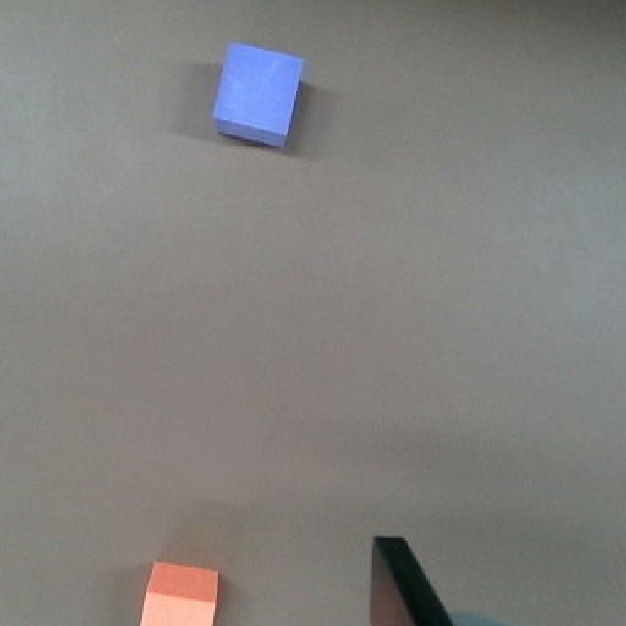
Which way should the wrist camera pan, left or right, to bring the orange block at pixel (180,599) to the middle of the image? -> Left
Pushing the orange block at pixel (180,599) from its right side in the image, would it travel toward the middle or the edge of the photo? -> The edge
